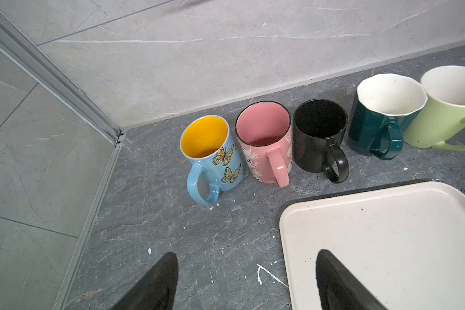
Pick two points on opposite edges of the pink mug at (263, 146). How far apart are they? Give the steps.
Actual size ≈ 13.4 cm
Opposite edges: (263, 101), (264, 182)
Apparent size = sqrt((264 - 263)^2 + (182 - 101)^2) = 81 px
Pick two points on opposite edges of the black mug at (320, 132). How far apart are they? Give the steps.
Actual size ≈ 11.8 cm
Opposite edges: (320, 99), (321, 171)
Apparent size = sqrt((321 - 320)^2 + (171 - 99)^2) = 72 px
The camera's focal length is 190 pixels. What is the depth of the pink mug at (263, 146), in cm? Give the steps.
Depth = focal length * actual size / apparent size = 190 * 13.4 / 81 = 31.4 cm
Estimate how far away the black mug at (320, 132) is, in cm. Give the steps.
Depth = focal length * actual size / apparent size = 190 * 11.8 / 72 = 31.1 cm
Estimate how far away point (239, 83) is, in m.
0.503
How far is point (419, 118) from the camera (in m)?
0.289
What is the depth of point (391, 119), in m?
0.250
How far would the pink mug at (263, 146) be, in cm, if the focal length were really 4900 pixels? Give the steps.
Depth = focal length * actual size / apparent size = 4900 * 13.4 / 81 = 810.6 cm
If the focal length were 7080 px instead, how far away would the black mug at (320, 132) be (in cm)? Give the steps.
Depth = focal length * actual size / apparent size = 7080 * 11.8 / 72 = 1160.3 cm
